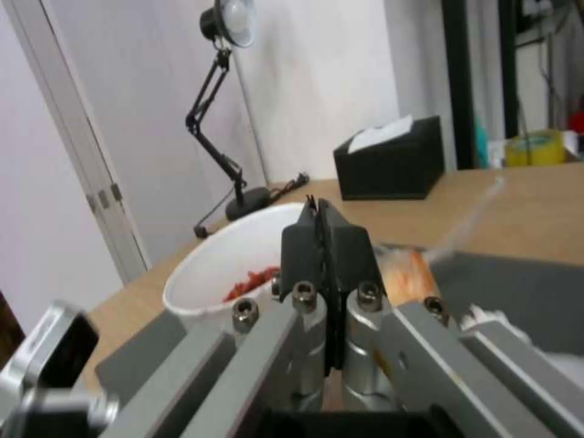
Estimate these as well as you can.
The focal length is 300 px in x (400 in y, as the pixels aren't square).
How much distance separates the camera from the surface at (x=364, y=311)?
Roughly 9.3cm
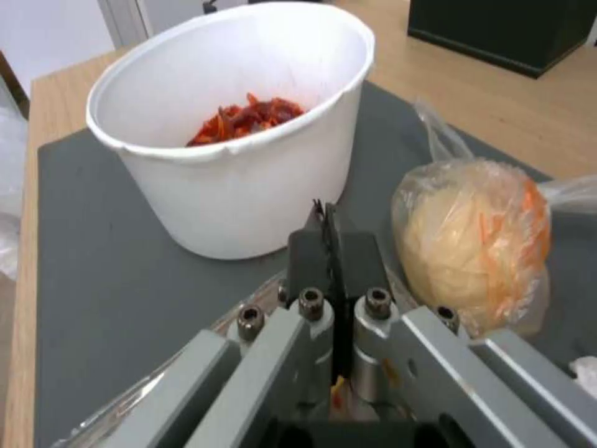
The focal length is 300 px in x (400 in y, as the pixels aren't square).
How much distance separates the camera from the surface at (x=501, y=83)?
Roughly 37.5cm
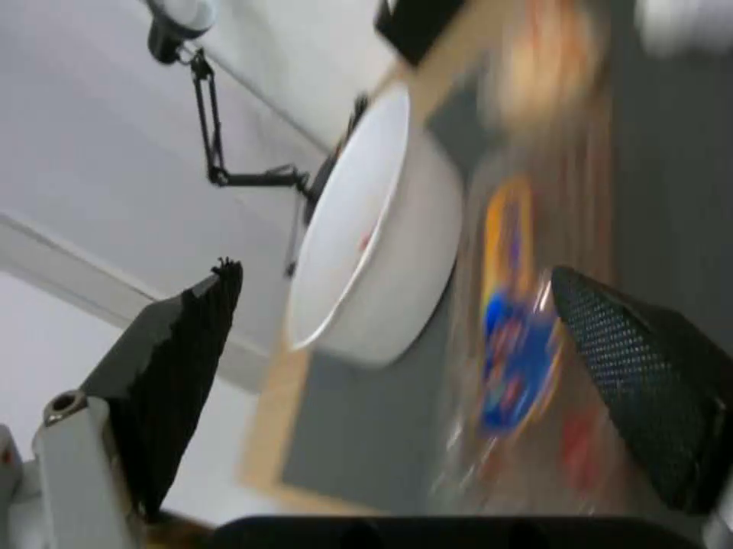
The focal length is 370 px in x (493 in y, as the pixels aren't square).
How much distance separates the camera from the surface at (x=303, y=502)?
Roughly 44.2cm
